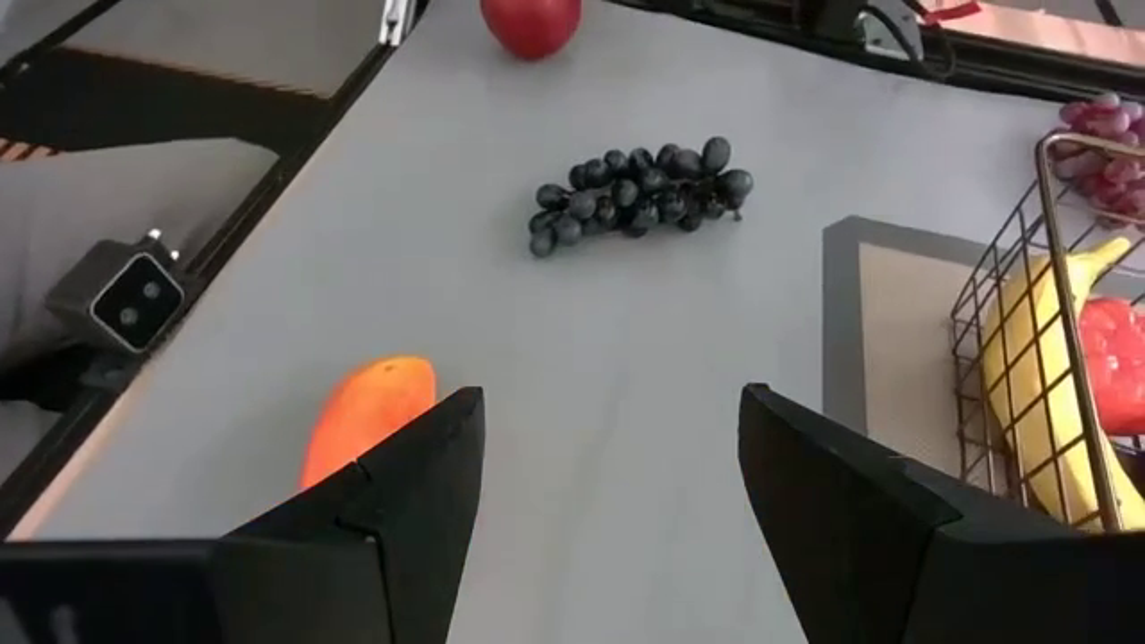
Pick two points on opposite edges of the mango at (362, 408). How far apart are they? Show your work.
Real size ≈ 6.7 cm
Edges: (305, 448), (429, 363)
Size in the image = √((429 − 305)² + (448 − 363)²) = 150 px
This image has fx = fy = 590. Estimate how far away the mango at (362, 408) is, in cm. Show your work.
Depth = focal length × real size ÷ size in the image = 590 × 6.7 ÷ 150 = 26.4 cm
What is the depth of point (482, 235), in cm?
38.4
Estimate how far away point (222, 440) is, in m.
0.297
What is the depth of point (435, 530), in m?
0.077
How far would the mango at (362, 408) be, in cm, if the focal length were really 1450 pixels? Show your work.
Depth = focal length × real size ÷ size in the image = 1450 × 6.7 ÷ 150 = 64.8 cm
